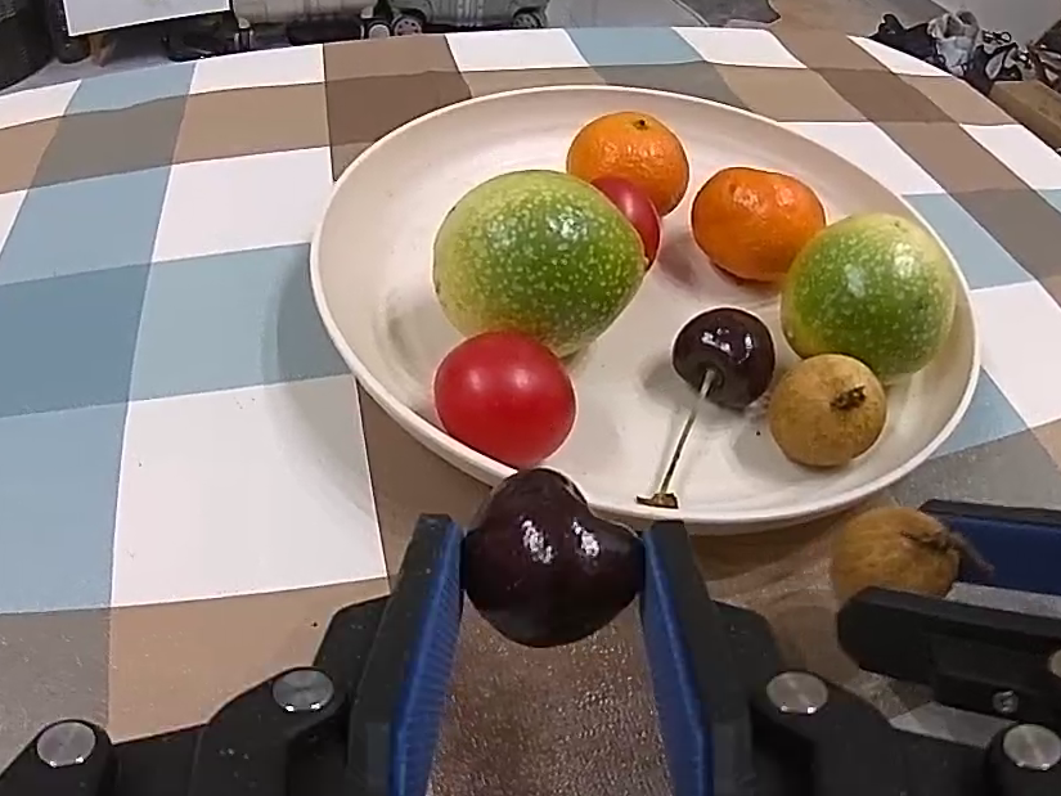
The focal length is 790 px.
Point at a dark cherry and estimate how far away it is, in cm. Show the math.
Pixel: (549, 575)
Endpoints: (477, 511), (612, 621)
Span in pixels = sqrt((612 - 477)^2 + (621 - 511)^2) = 174 px
Physical span ≈ 2.6 cm
Depth = focal length * physical span / span in pixels = 790 * 2.6 / 174 = 11.8 cm
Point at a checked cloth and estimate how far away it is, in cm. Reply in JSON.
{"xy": [32, 354], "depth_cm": 20.4}
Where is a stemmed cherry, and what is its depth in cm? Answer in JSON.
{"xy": [723, 356], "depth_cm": 19.6}
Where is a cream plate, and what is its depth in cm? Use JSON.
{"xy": [367, 302], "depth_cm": 21.7}
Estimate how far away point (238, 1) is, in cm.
135.4
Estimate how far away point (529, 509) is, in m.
0.117
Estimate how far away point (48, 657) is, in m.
0.138
